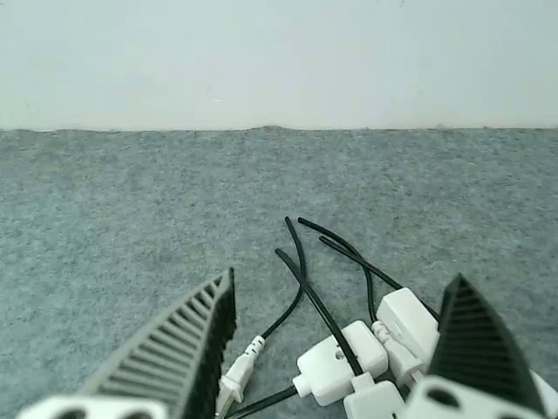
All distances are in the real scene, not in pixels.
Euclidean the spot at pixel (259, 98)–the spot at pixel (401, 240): 21.2 cm
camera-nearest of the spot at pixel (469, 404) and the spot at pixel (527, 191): the spot at pixel (469, 404)
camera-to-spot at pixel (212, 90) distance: 40.5 cm
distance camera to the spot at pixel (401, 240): 28.6 cm
